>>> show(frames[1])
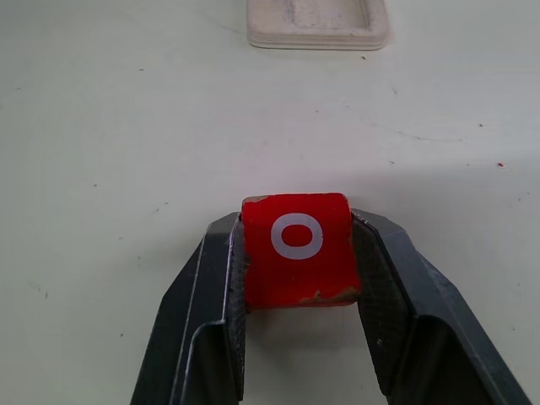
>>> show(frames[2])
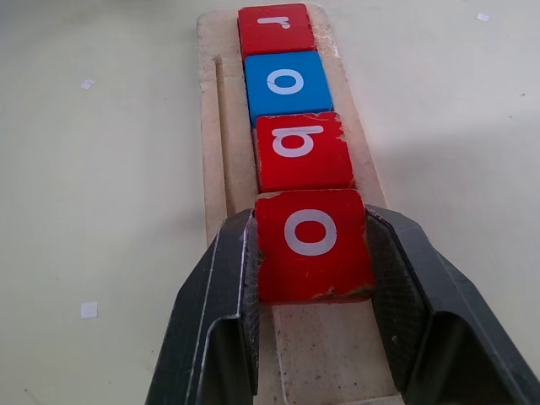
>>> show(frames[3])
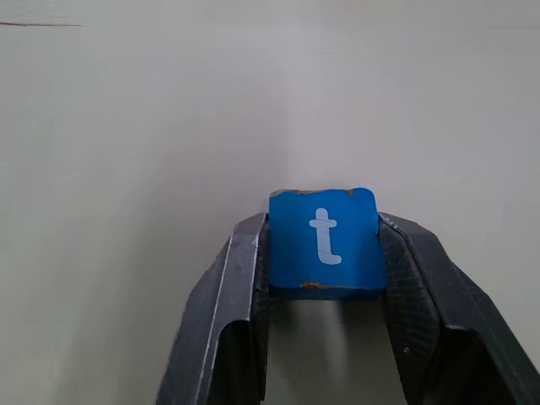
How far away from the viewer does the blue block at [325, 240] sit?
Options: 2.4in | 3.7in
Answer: 3.7in
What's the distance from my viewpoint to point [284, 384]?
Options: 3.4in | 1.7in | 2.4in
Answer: 3.4in
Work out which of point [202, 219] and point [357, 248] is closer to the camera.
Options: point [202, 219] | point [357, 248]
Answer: point [357, 248]
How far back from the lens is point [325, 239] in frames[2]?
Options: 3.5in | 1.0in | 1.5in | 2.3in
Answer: 3.5in
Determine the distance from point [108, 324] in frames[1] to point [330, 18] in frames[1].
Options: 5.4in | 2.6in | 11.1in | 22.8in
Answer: 5.4in
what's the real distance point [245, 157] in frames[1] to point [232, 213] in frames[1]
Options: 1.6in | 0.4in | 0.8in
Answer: 0.8in
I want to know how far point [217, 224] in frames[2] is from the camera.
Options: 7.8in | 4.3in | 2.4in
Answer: 4.3in
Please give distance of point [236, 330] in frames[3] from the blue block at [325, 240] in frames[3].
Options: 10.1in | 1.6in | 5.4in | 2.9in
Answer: 1.6in
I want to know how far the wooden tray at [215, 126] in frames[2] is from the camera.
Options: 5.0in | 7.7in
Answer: 5.0in
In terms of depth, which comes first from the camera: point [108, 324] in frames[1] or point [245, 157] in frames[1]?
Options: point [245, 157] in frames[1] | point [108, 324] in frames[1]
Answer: point [108, 324] in frames[1]
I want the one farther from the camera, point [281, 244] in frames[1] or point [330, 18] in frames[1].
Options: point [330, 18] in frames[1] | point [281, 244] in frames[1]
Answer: point [330, 18] in frames[1]
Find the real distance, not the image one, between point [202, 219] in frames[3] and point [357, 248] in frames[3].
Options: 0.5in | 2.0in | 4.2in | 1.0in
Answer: 2.0in
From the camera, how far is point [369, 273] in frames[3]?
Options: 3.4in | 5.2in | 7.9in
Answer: 3.4in
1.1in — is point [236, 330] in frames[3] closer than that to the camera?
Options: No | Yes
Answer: No
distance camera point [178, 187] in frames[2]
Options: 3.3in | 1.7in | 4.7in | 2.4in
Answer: 4.7in
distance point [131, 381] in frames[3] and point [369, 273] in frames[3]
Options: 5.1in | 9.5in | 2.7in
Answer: 2.7in
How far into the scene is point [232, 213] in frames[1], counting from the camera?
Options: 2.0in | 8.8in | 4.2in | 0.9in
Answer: 4.2in
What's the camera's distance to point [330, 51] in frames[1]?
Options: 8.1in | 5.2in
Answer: 5.2in
